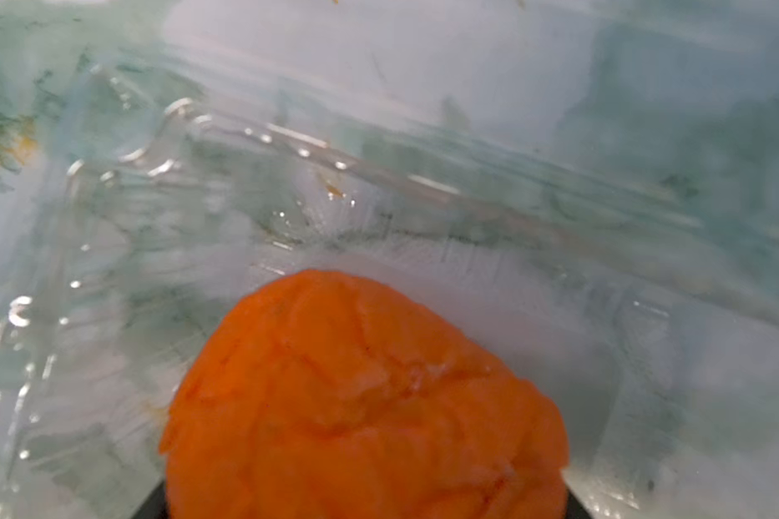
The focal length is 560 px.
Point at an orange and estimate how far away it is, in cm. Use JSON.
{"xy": [370, 491], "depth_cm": 7.3}
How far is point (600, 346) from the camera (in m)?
0.124
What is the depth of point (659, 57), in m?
0.121
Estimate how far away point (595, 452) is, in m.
0.124
